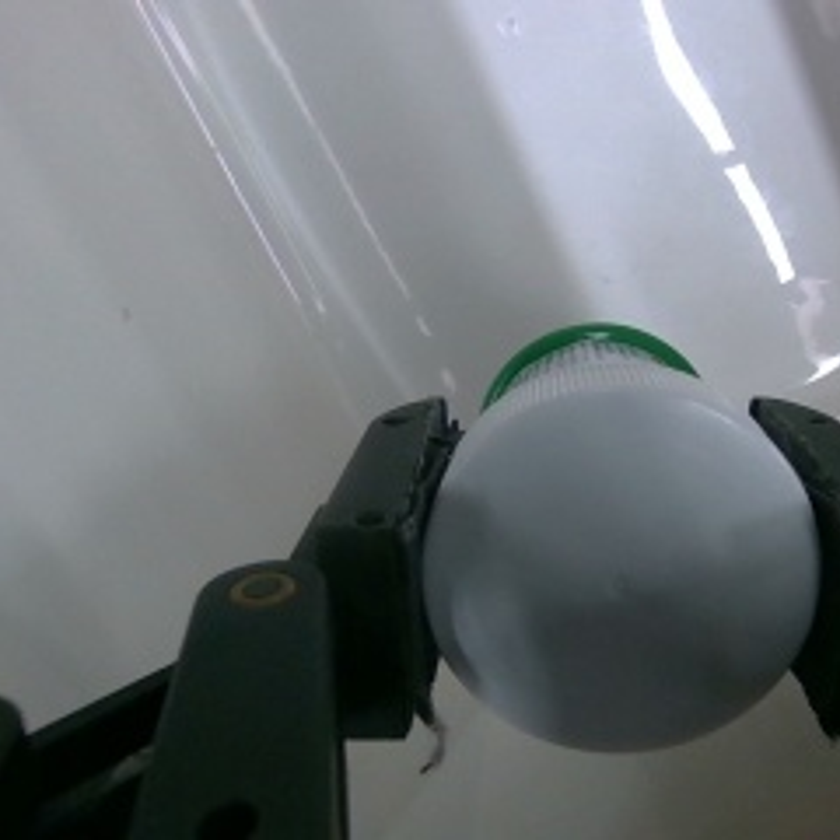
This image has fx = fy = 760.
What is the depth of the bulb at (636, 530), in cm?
8.0
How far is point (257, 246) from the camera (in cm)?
18.1
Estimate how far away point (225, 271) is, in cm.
18.2
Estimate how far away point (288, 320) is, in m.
0.19
